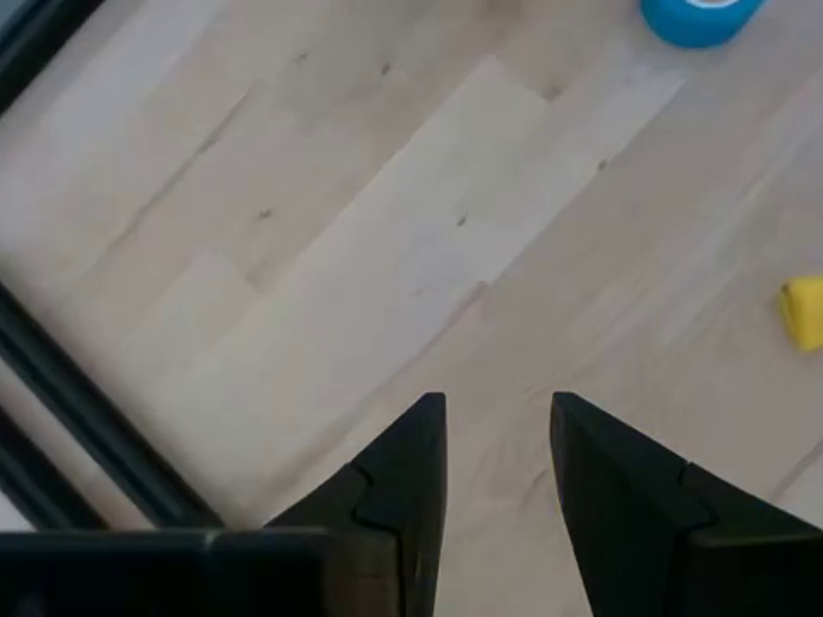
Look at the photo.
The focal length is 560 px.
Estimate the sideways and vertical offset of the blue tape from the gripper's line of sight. right: 12.0 cm and up: 10.0 cm
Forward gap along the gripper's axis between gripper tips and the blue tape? 22.8 cm
